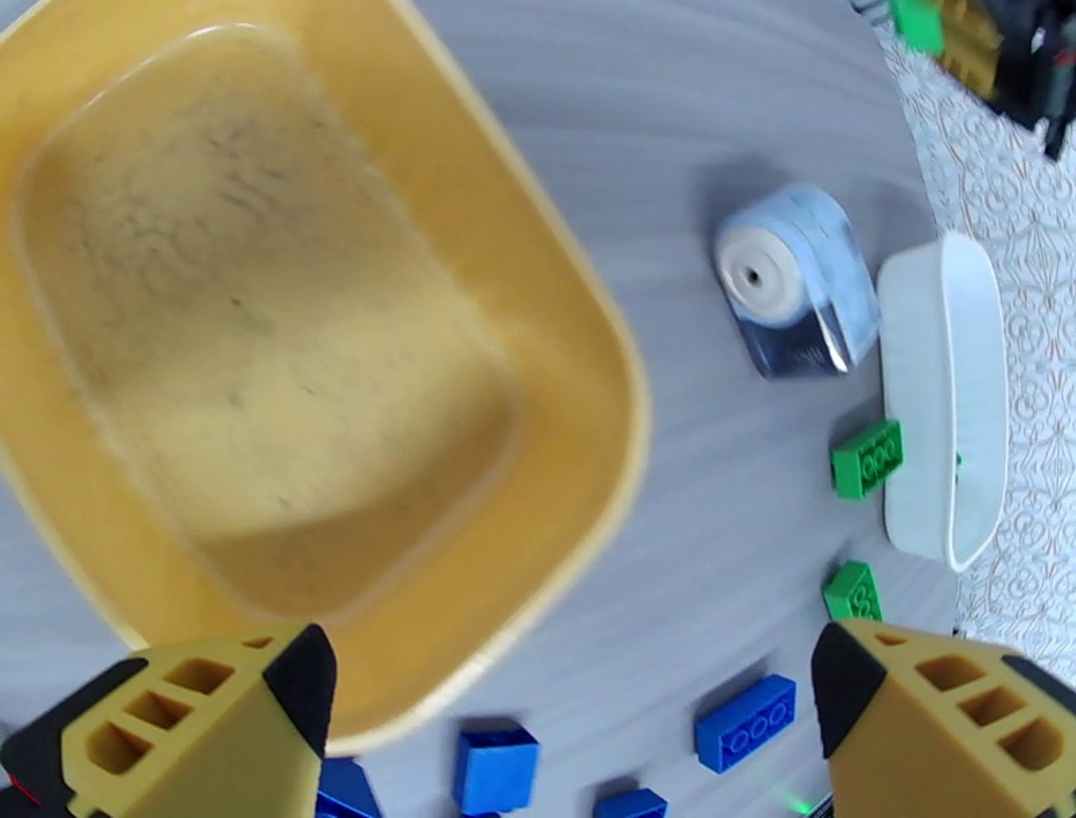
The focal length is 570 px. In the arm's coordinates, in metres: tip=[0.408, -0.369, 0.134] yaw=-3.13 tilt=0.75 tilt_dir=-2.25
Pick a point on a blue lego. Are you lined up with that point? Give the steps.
Blue lego: pixel (495, 759)
Where the gripper would land if lowered vertically: (396, 554)
Offset right in the picture ≈ 0.032 m
Offset up in the picture ≈ -0.089 m
Picture right, in the arm's axes = (cos(yaw), sin(yaw)) = (cos(-3.13), sin(-3.13)) = (-1.000, -0.012)
Picture up, in the arm's axes = (-sin(yaw), cos(yaw)) = (0.012, -1.000)
Move = offset right × picture right + offset up × picture up = 0.032 × (-1.000, -0.012) + (-0.089) × (0.012, -1.000) = (-0.033, 0.089) m
Goal = tip + move = (0.408, -0.369) + (-0.033, 0.089) = (0.375, -0.280) m
Length of the move = √((-0.033)² + 0.089²) = 0.095 m
Lined up (within 0.02 m)? 0.095 ≥ 0.02, so no
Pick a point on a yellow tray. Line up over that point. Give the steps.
Yellow tray: pixel (334, 388)
Where the gripper would land if lowered vertically: (396, 554)
Offset right in the picture ≈ -0.022 m
Offset up in the picture ≈ 0.057 m
Picture right, in the arm's axes = (cos(yaw), sin(yaw)) = (cos(-3.13), sin(-3.13)) = (-1.000, -0.012)
Picture up, in the arm's axes = (-sin(yaw), cos(yaw)) = (0.012, -1.000)
Move = offset right × picture right + offset up × picture up = -0.022 × (-1.000, -0.012) + 0.057 × (0.012, -1.000) = (0.023, -0.057) m
Goal = tip + move = (0.408, -0.369) + (0.023, -0.057) = (0.431, -0.426) m
Length of the move = √(0.023² + (-0.057)²) = 0.061 m
Lined up before the move (within 0.02 m)? 0.061 ≥ 0.02, so no
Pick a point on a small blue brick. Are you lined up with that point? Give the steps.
Small blue brick: pixel (741, 725)
Where the gripper would land if lowered vertically: (396, 554)
Offset right in the picture ≈ 0.179 m
Offset up in the picture ≈ -0.121 m
Picture right, in the arm's axes = (cos(yaw), sin(yaw)) = (cos(-3.13), sin(-3.13)) = (-1.000, -0.012)
Picture up, in the arm's axes = (-sin(yaw), cos(yaw)) = (0.012, -1.000)
Move = offset right × picture right + offset up × picture up = 0.179 × (-1.000, -0.012) + (-0.121) × (0.012, -1.000) = (-0.180, 0.119) m
Goal = tip + move = (0.408, -0.369) + (-0.180, 0.119) = (0.228, -0.250) m
Length of the move = √((-0.180)² + 0.119²) = 0.216 m
Lined up (within 0.02 m)? 0.216 ≥ 0.02, so no
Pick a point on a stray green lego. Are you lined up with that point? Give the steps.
Stray green lego: pixel (872, 455)
Where the gripper would land if lowered vertically: (396, 554)
Offset right in the picture ≈ 0.281 m
Offset up in the picture ≈ 0.029 m
Picture right, in the arm's axes = (cos(yaw), sin(yaw)) = (cos(-3.13), sin(-3.13)) = (-1.000, -0.012)
Picture up, in the arm's axes = (-sin(yaw), cos(yaw)) = (0.012, -1.000)
Move = offset right × picture right + offset up × picture up = 0.281 × (-1.000, -0.012) + 0.029 × (0.012, -1.000) = (-0.281, -0.032) m
Goal = tip + move = (0.408, -0.369) + (-0.281, -0.032) = (0.127, -0.401) m
Length of the move = √((-0.281)² + (-0.032)²) = 0.283 m
Lined up (within 0.02 m)? 0.283 ≥ 0.02, so no
